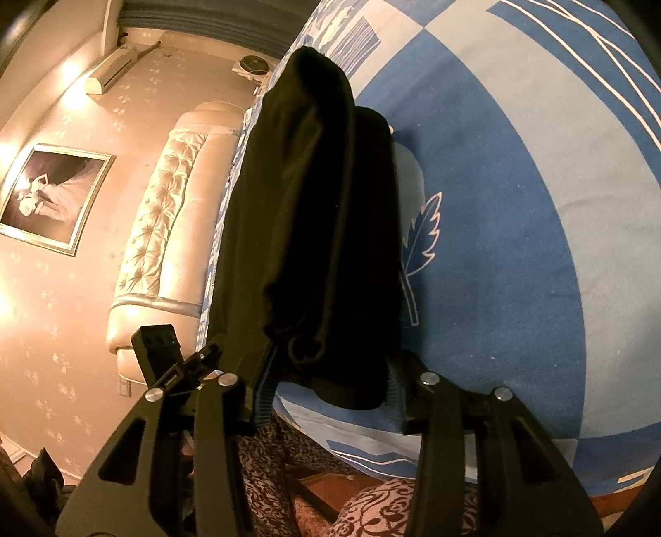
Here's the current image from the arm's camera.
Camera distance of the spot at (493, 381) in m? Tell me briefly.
The depth is 0.065 m.
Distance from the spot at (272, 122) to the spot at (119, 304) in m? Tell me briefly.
They're about 1.452 m apart.
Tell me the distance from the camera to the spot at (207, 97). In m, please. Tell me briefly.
Maybe 1.829 m.
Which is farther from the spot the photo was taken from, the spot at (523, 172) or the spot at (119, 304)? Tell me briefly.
The spot at (119, 304) is the farther one.
